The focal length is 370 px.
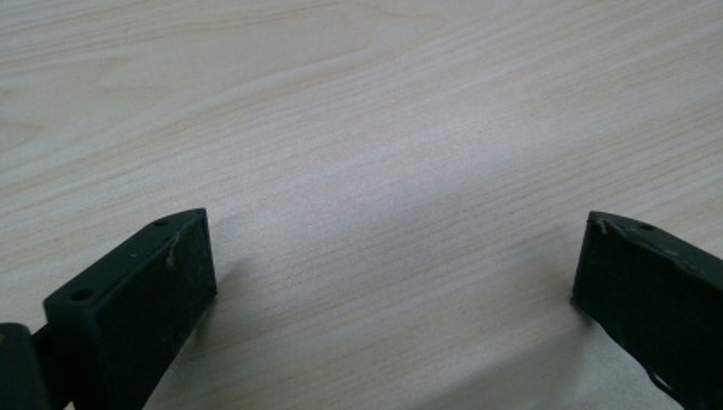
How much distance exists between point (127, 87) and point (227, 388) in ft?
0.367

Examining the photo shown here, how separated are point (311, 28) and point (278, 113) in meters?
0.041

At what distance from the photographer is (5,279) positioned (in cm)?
10.7

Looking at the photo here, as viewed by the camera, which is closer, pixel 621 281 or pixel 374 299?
pixel 621 281

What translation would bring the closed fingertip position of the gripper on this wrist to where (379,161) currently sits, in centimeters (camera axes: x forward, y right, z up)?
(0.5, -0.4, 2.1)

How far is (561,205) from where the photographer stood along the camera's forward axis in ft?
0.366

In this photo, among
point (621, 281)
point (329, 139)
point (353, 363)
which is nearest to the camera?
point (621, 281)

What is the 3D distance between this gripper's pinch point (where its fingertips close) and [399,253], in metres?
0.009

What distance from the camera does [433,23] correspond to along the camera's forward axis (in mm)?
144

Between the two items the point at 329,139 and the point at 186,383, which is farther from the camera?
the point at 329,139

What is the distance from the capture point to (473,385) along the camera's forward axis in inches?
3.68

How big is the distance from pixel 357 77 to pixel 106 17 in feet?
0.350

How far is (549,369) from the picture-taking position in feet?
0.311

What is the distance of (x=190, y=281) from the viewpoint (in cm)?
7.9

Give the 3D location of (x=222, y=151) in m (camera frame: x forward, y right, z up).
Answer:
(0.123, -0.046, 0.018)

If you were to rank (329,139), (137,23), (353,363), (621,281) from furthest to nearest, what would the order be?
(137,23), (329,139), (353,363), (621,281)

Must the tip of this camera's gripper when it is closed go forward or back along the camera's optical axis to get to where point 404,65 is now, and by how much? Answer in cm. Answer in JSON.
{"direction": "forward", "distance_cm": 2.0}

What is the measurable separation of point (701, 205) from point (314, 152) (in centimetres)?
11.7

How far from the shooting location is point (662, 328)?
0.068 metres

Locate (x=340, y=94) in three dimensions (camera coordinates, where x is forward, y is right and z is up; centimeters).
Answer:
(12.8, -0.7, 3.8)

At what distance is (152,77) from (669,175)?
0.584ft

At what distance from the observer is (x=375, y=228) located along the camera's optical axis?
111 mm

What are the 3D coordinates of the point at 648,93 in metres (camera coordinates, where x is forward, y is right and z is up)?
(0.127, 0.099, 0.039)

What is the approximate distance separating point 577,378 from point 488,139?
0.237 ft

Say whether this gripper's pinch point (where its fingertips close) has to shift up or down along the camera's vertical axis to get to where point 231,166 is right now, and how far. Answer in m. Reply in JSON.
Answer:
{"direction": "up", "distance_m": 0.020}

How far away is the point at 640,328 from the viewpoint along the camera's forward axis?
0.073m

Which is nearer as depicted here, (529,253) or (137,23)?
(529,253)
